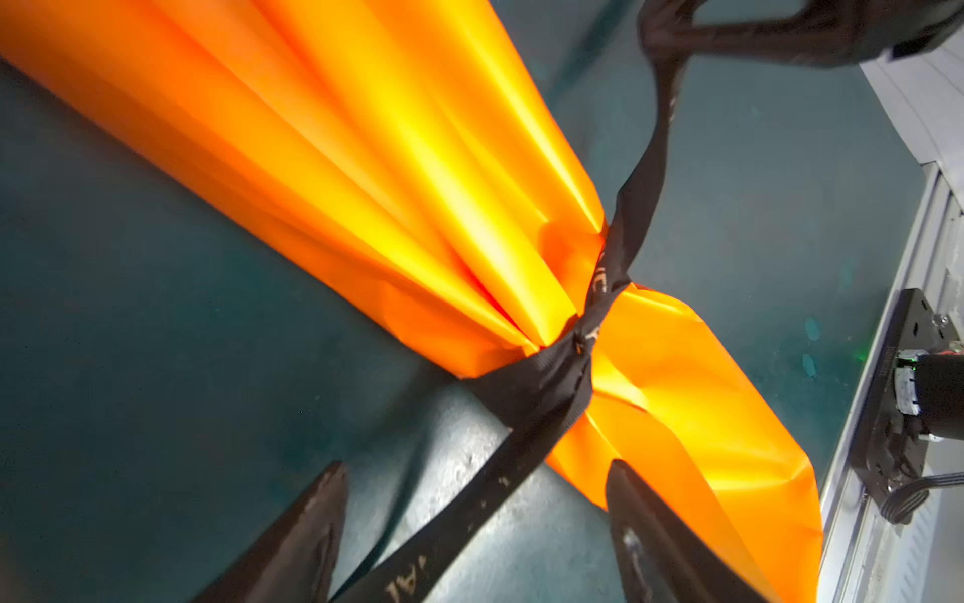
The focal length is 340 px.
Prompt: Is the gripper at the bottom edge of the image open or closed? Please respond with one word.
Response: Open

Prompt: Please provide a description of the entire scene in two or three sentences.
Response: A glossy orange sheet lies gathered on a dark green surface, cinched near one end by a black ribbon with light-coloured lettering. Two dark gripper fingers extend from the bottom edge, and another dark gripper-like part is at the upper right, where the ribbon leads. Along the right side are a metal rail and a black mechanical component with cables.

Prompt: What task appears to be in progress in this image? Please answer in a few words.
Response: Tying a ribbon around orange material

Prompt: what's the side-to-side gap from the fingers to the black ribbon seen at (547, 387)
I need it in cm.
Response: 2.5 right

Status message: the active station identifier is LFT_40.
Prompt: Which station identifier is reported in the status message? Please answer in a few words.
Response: Station identifier LFT_40

Prompt: Along the gripper's pointing direction, how far is the fingertip plane from the black ribbon seen at (547, 387), in cm? Number only.
Response: 2.8

